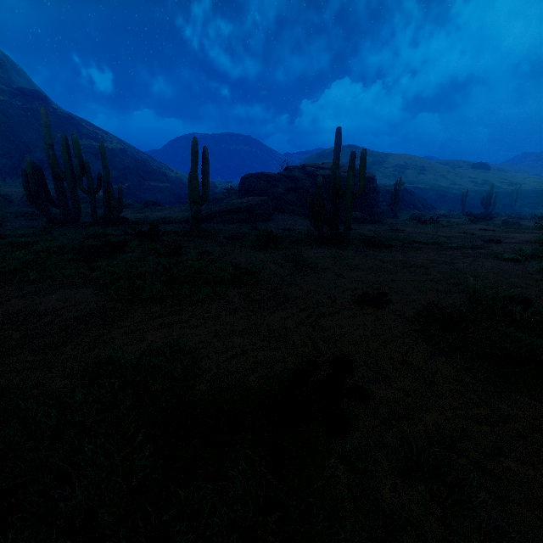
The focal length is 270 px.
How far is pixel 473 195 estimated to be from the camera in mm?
54781

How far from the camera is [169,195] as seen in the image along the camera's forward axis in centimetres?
4491

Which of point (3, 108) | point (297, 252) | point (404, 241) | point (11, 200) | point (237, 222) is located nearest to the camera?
point (297, 252)

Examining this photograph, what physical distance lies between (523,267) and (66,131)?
59.7 meters

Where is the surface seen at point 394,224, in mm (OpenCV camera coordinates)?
(7950, -3032, 17484)

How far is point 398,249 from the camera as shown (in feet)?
28.3

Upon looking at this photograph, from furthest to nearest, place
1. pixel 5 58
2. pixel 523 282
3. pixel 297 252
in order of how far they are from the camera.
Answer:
pixel 5 58 > pixel 297 252 > pixel 523 282

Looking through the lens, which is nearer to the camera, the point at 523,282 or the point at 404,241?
the point at 523,282

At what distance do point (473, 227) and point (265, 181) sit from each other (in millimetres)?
15269

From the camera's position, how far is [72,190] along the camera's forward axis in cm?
1404

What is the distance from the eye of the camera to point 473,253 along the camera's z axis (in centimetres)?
816

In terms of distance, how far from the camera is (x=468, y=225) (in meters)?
17.6

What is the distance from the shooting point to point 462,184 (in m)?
62.8

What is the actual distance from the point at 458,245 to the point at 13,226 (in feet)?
61.9

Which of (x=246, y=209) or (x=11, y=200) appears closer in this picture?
(x=246, y=209)

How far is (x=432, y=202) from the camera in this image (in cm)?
5600

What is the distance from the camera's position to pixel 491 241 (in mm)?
10469

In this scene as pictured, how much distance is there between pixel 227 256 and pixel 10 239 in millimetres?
6551

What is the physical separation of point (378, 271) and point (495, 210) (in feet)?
205

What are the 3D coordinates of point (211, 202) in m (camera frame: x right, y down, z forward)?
(-5.57, -6.43, 25.27)

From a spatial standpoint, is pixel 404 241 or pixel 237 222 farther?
pixel 237 222

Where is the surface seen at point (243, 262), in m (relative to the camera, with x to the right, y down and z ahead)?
(-0.67, -0.22, 6.56)

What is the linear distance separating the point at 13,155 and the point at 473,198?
7611 centimetres
